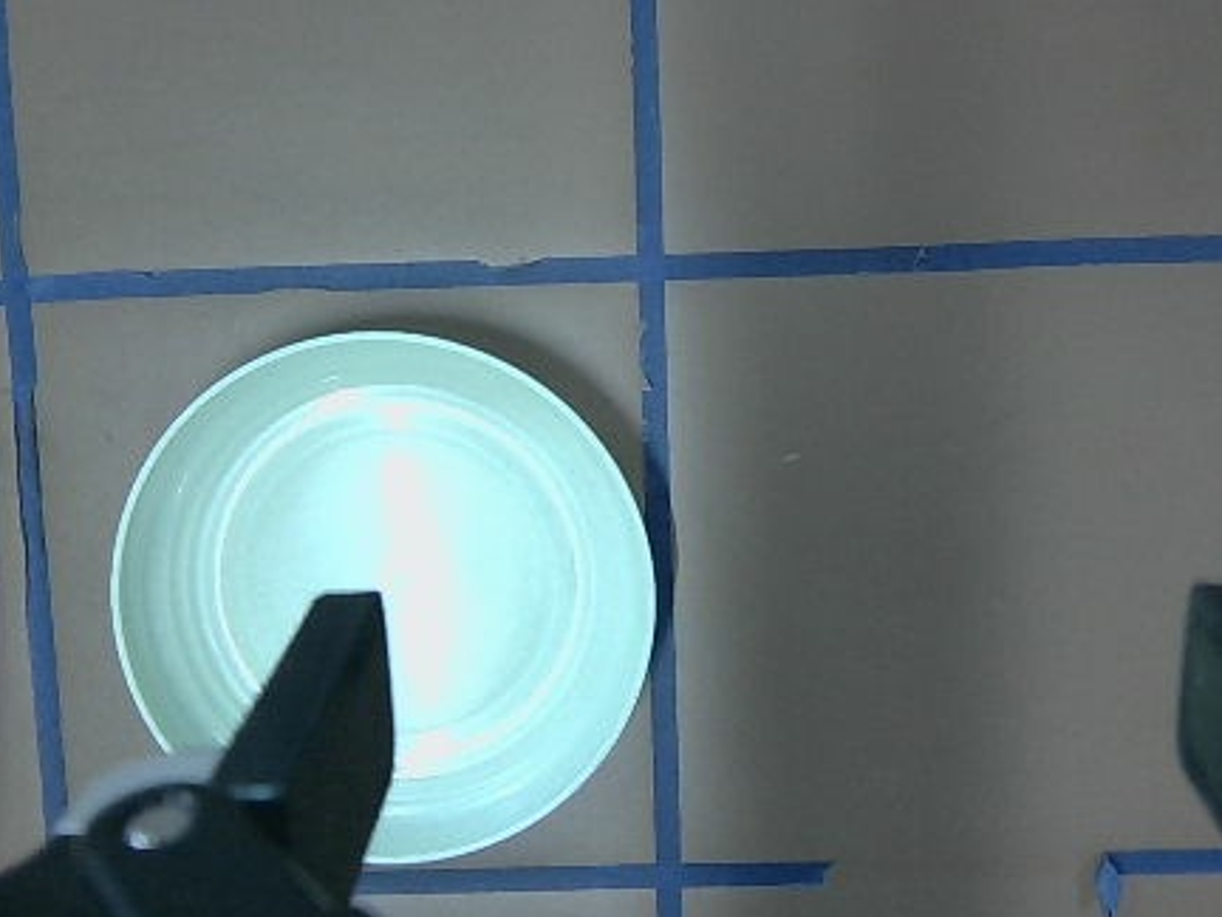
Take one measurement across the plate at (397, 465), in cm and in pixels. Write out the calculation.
Real size ≈ 19.7 cm
Edge pixels: (151, 453), (626, 716)
Apparent size = √((626 − 151)² + (716 − 453)²) = 543 px
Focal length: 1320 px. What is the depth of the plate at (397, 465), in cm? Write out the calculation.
Distance from the camera = focal length × real size / apparent size = 1320 × 19.7 / 543 = 47.9 cm
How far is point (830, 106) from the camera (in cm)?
47.7
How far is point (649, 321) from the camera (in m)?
0.487
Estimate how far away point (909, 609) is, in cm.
49.8
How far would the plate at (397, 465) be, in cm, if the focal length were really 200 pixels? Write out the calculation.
Distance from the camera = focal length × real size / apparent size = 200 × 19.7 / 543 = 7.3 cm
